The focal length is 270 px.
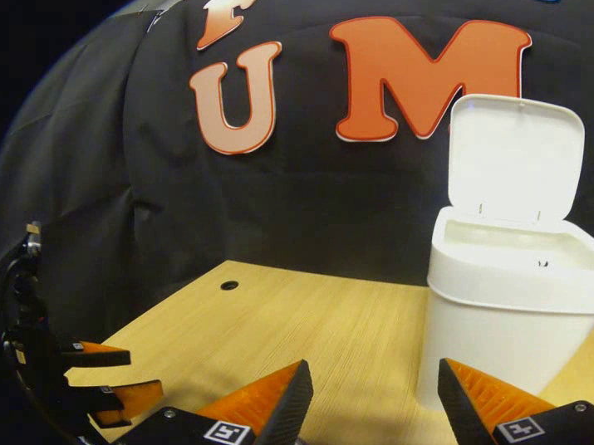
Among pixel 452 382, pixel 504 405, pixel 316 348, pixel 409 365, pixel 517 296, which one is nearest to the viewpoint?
pixel 504 405

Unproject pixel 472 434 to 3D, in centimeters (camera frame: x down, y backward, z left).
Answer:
(9.5, -5.4, -6.1)

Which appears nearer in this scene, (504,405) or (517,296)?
(504,405)

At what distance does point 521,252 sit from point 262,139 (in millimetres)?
512

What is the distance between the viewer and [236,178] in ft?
1.99

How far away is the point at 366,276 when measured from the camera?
0.56m

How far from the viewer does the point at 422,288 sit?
0.50 metres

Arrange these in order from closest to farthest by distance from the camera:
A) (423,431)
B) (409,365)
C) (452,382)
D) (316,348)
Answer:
1. (452,382)
2. (423,431)
3. (409,365)
4. (316,348)

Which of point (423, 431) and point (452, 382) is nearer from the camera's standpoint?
point (452, 382)

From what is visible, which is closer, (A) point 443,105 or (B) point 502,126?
(B) point 502,126

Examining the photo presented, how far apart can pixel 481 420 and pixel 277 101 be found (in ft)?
1.83

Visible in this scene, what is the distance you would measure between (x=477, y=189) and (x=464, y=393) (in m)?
0.31

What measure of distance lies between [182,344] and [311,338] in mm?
246

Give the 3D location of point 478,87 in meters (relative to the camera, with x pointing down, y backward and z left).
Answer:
(-0.249, -0.288, -0.249)

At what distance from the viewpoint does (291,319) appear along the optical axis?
0.47 meters

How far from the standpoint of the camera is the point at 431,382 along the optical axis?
22.0 centimetres

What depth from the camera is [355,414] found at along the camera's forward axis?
25.3 centimetres

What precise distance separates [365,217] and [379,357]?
0.29 meters

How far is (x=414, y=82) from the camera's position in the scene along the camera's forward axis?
33.6 cm

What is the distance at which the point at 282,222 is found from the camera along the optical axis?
1.971 feet

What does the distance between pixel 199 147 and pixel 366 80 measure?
0.43 meters

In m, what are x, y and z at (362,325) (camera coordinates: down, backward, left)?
(0.206, -0.426, -0.109)

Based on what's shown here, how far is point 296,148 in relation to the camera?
501 mm
